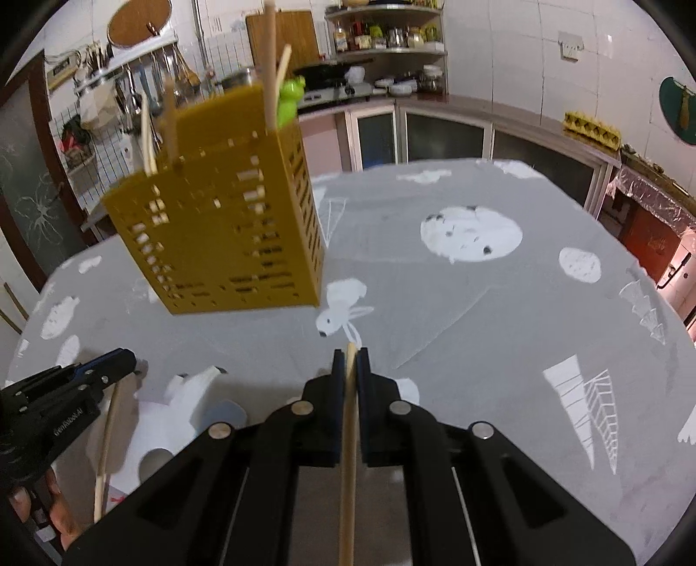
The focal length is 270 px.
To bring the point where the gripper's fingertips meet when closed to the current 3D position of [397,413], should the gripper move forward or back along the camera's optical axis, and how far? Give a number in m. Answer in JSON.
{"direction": "back", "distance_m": 0.061}

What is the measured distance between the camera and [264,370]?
0.551 ft

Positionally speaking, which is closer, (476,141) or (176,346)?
(176,346)

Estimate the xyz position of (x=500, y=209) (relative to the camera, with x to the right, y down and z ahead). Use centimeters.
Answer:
(17.7, -8.9, 27.0)

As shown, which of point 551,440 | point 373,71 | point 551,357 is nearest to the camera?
point 551,440

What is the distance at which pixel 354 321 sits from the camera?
18.9 centimetres

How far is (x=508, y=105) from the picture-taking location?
1.074 meters

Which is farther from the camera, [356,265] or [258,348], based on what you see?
[356,265]

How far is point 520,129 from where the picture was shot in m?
0.736

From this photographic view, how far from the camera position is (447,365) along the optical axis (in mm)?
156

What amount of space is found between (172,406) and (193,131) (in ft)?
0.718

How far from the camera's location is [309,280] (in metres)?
0.189

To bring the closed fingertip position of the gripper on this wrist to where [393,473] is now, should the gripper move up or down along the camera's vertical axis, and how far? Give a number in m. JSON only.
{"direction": "down", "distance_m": 0.062}

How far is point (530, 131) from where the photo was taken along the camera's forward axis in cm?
70.7

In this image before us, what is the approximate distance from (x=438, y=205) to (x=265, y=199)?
206 millimetres

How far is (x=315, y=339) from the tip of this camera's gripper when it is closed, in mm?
58

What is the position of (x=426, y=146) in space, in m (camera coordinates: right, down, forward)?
(0.398, -0.714, 1.199)

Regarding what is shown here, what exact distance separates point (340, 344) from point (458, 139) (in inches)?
47.56

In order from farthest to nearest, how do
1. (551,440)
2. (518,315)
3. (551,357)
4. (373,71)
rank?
(373,71), (518,315), (551,357), (551,440)

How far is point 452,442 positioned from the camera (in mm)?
61

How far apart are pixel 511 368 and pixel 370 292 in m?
0.118

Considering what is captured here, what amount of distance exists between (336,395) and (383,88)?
1870mm

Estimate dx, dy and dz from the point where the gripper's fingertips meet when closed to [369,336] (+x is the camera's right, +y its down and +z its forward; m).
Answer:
(0.012, -0.002, 0.050)

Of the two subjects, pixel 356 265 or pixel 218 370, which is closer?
pixel 218 370

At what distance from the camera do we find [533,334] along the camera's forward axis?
0.159m

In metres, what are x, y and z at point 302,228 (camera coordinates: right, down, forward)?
(-0.030, -0.036, 0.166)

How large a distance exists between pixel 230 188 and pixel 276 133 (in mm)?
43
